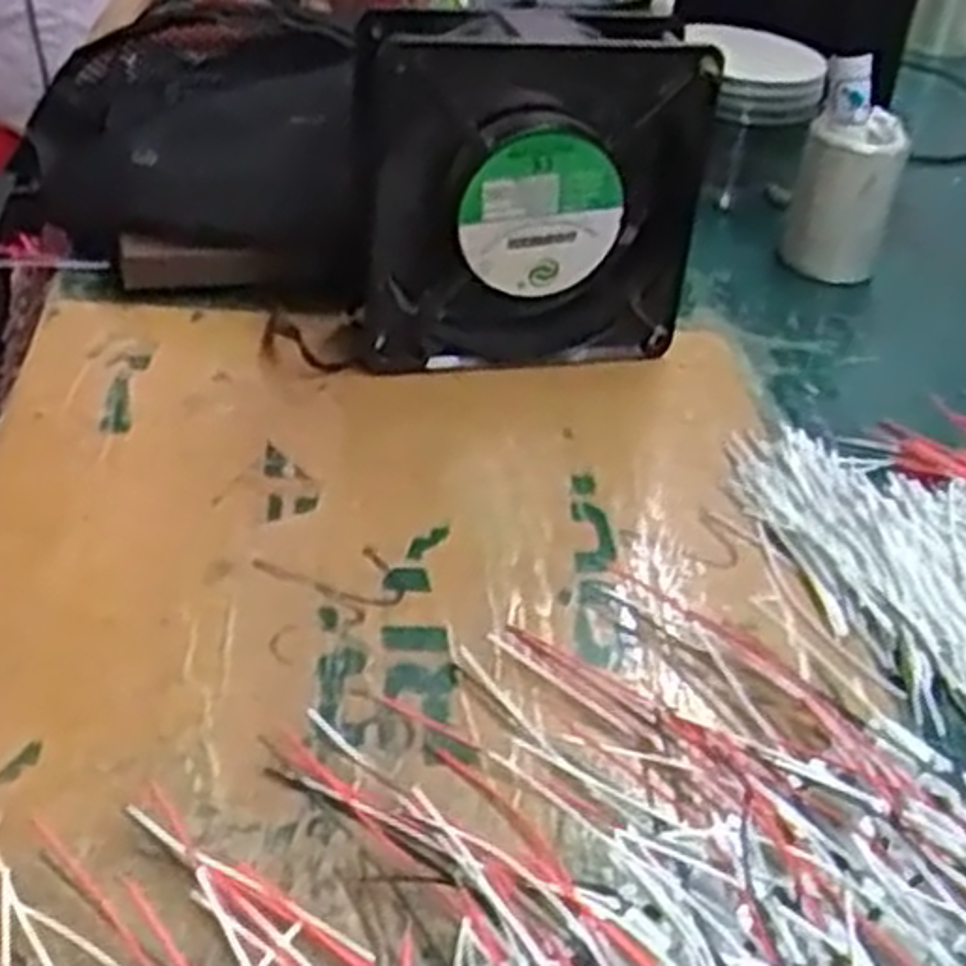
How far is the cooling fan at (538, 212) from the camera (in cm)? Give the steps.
Edge pixels: (358, 157), (707, 157)
Physical span ~ 12.4 cm
Span in the image = 707 - 358 = 349 px
Focal length ~ 1320 px
Depth = focal length * physical span / span in the image = 1320 * 12.4 / 349 = 46.9 cm
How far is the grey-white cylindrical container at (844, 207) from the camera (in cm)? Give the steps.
Edge pixels: (877, 106), (824, 283)
Physical span ~ 7.8 cm
Span in the image = sqrt((877 - 824)**2 + (283 - 106)**2) = 185 px
Depth = focal length * physical span / span in the image = 1320 * 7.8 / 185 = 55.7 cm
